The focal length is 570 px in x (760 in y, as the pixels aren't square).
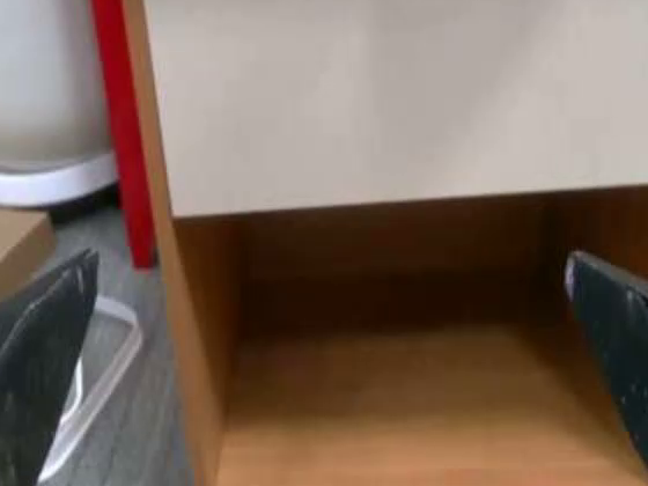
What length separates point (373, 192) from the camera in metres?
0.367

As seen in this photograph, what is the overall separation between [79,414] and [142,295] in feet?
0.741

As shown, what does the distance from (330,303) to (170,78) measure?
1.224 ft

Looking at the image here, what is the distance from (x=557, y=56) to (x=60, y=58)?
0.811 metres

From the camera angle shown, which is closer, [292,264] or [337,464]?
[337,464]

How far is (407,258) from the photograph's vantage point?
71.8cm

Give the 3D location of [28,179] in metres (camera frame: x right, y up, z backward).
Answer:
(-0.520, 0.083, -0.961)

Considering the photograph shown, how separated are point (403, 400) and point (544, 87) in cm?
28.2

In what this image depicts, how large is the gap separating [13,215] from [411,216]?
0.695m

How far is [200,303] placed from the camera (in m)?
0.450

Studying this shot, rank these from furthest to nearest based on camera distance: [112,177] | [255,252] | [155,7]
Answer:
1. [112,177]
2. [255,252]
3. [155,7]

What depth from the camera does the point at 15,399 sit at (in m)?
0.086

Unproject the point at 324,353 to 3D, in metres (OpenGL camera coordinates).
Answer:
(0.000, -0.089, -0.607)

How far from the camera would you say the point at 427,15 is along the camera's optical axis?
33.0cm

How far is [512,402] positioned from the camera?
547 mm

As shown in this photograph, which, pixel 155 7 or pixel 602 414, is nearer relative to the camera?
pixel 155 7

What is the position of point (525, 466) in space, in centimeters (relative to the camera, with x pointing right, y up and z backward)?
(16.9, -14.2, -49.0)

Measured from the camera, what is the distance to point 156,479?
1.920 feet

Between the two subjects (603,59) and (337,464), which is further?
(337,464)

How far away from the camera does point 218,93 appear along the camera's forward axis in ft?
1.130

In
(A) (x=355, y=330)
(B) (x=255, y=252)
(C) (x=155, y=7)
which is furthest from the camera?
(B) (x=255, y=252)

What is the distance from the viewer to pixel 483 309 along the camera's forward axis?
658 mm

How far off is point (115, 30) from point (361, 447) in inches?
21.89
